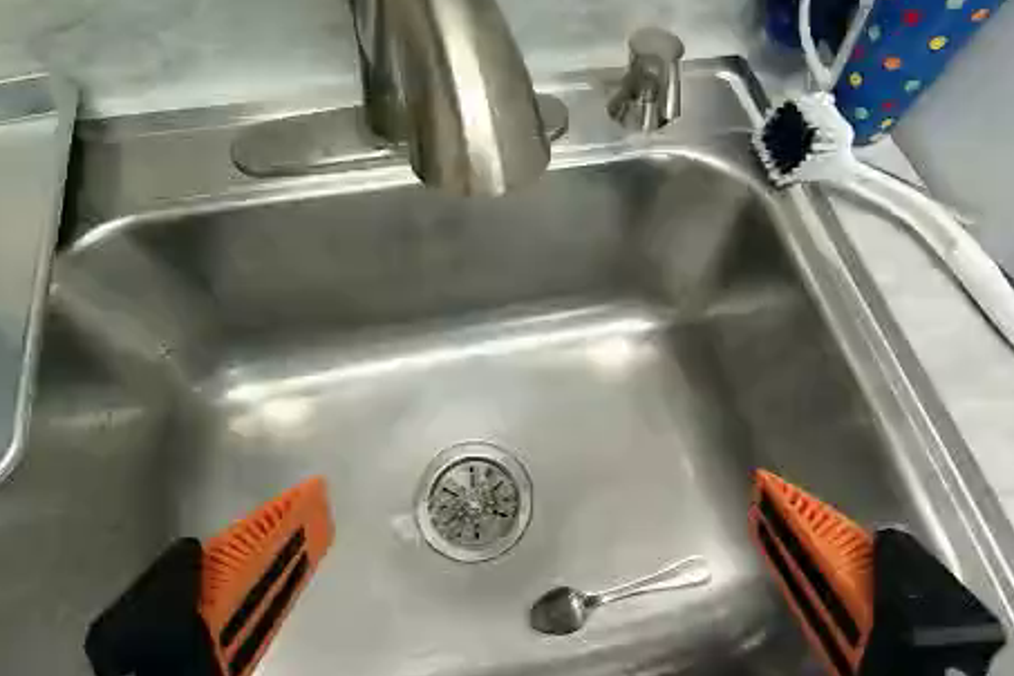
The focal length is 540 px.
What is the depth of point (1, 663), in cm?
27.5
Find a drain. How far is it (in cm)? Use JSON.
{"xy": [473, 500], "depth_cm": 51.8}
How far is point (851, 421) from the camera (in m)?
0.364
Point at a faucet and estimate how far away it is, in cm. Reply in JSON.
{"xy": [446, 48], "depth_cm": 17.8}
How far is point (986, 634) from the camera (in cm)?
10.7
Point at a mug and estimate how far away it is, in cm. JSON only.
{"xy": [930, 16], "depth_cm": 34.0}
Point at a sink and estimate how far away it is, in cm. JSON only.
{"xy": [650, 410], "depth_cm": 55.8}
